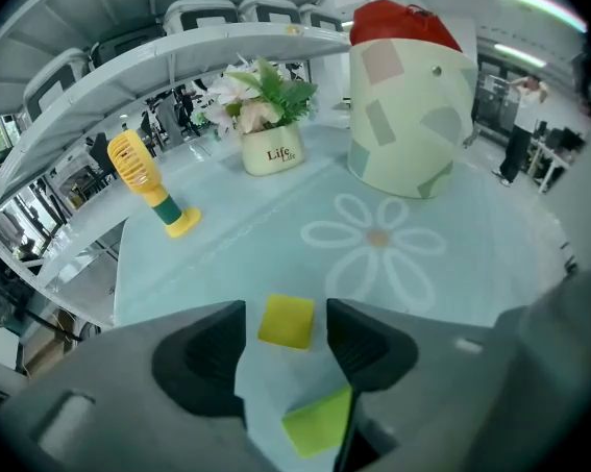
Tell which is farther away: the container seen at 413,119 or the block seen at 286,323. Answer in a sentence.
Depth comparison of the container seen at 413,119 and the block seen at 286,323: the farther is the container.
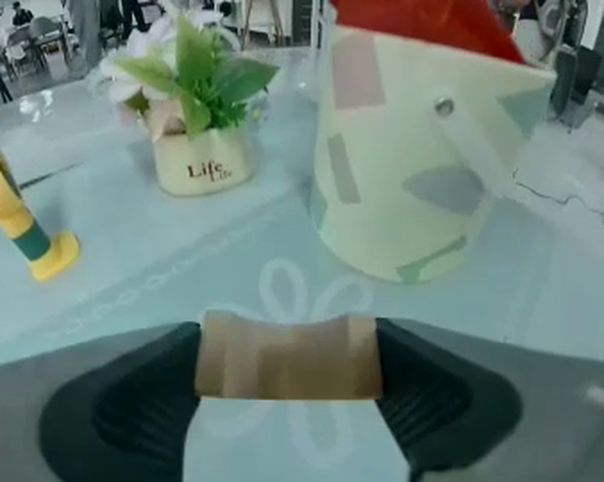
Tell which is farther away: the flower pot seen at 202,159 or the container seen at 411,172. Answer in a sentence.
Depth comparison of the flower pot seen at 202,159 and the container seen at 411,172: the farther is the flower pot.
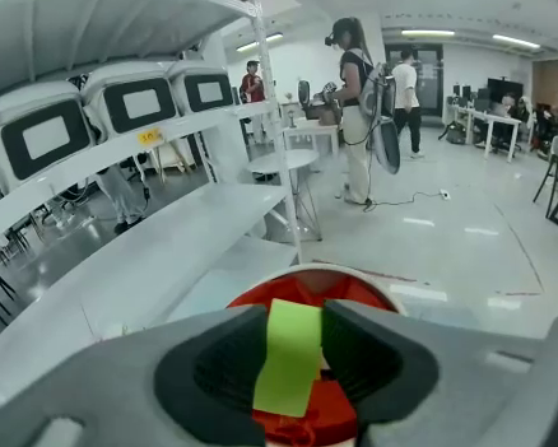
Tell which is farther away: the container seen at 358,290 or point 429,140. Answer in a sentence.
Depth comparison of the container seen at 358,290 and point 429,140: the farther is point 429,140.
